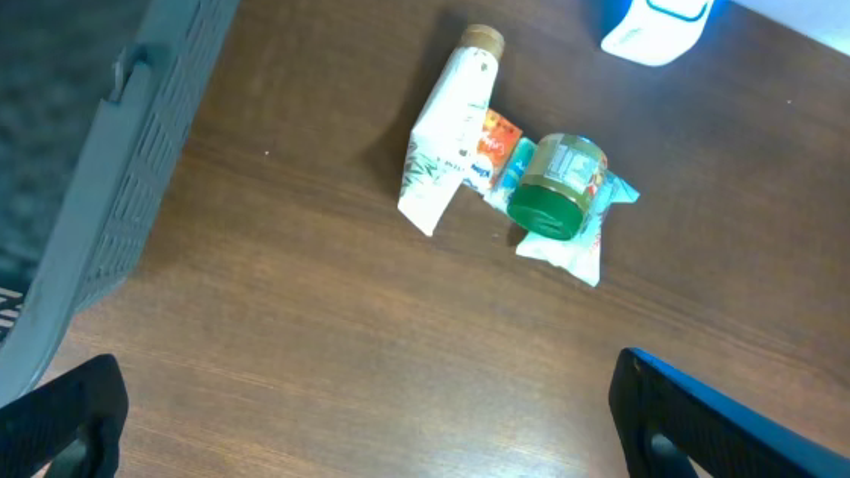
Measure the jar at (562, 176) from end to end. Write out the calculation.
Physical size ~ 9.6 cm
Edge pixels: (536, 233), (581, 137)
Size in the image = sqrt((581 - 536)**2 + (233 - 137)**2) = 106 px
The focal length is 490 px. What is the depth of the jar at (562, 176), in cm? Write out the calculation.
Distance = focal length * physical size / size in the image = 490 * 9.6 / 106 = 44.4 cm
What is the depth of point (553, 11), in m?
0.561
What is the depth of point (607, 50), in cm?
56.8
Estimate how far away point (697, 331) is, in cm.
54.6
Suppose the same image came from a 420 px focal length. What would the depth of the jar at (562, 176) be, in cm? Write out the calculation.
Distance = focal length * physical size / size in the image = 420 * 9.6 / 106 = 38.0 cm
